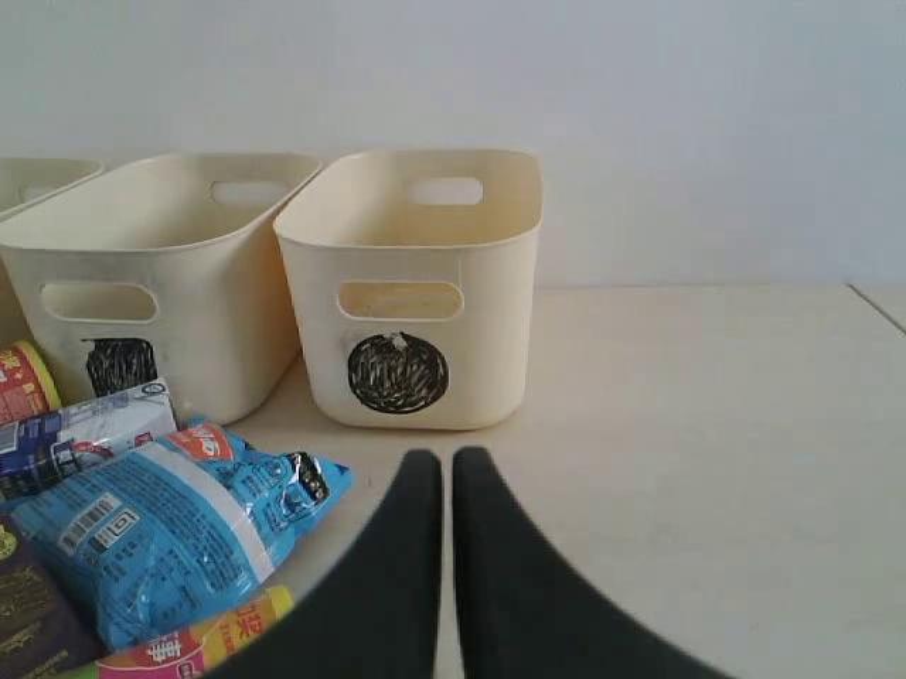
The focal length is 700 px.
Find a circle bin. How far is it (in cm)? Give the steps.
Position in the image: (419, 338)
Edge pixels: (290, 289), (532, 289)
Size in pixels = 532 − 290 = 242 px
Physical size ≈ 15.7 cm
Depth = focal length × physical size / size in pixels = 700 × 15.7 / 242 = 45.4 cm
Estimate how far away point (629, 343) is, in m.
0.595
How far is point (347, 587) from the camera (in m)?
0.075
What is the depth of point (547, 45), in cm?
58.7
